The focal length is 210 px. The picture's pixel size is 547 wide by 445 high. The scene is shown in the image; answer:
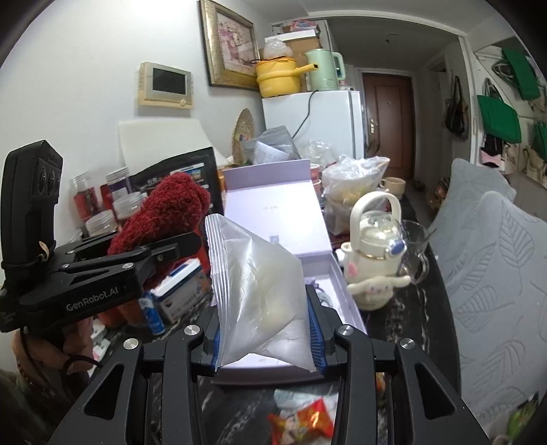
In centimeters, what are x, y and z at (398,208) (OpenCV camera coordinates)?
(19.9, -3.9, 27.9)

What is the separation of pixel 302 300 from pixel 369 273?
0.714 feet

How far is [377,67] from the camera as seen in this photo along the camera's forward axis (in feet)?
7.653

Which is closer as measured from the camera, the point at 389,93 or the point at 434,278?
the point at 434,278

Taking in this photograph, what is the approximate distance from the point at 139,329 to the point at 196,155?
0.409 metres

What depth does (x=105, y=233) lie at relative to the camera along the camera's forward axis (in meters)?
0.156

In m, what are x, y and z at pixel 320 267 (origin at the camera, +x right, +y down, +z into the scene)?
(0.103, 0.068, 0.413)

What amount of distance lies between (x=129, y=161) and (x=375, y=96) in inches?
151.47

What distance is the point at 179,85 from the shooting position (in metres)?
0.539

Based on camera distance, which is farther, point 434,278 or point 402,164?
point 402,164

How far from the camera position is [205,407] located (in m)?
0.210

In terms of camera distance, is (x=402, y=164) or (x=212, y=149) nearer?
(x=212, y=149)

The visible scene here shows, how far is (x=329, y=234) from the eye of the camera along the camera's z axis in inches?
21.63

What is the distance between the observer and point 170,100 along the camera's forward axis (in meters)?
0.524

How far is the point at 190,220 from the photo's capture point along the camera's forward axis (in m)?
0.150

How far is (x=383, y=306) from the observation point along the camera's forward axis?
0.327m

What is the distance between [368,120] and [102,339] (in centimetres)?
408.9

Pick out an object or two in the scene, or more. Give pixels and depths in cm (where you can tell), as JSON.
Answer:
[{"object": "open lilac gift box", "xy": [283, 223], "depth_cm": 45.2}, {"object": "glass mug", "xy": [415, 255]}, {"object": "plush dog", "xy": [376, 289], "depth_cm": 26.8}, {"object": "clear zip-lock bag", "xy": [256, 287]}, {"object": "red snack packet", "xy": [304, 423]}, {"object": "dark marble table", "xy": [406, 322], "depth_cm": 28.3}]
